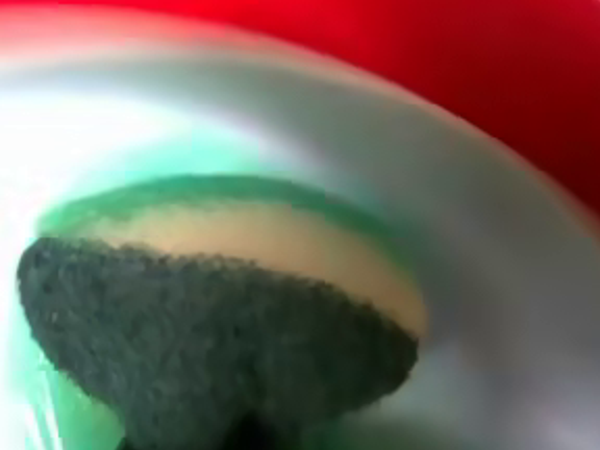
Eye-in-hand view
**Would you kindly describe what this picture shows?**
This is a blurry close-up of what looks like a dark grey, beige and green sponge against a round, white, plate-like object, with a bright red area behind it.

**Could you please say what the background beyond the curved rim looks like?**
A plain, bright red area.

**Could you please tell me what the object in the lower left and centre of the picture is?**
It looks like a sponge with a rough dark grey side, a beige middle and a green edge.

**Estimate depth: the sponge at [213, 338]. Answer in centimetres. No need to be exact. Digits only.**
9

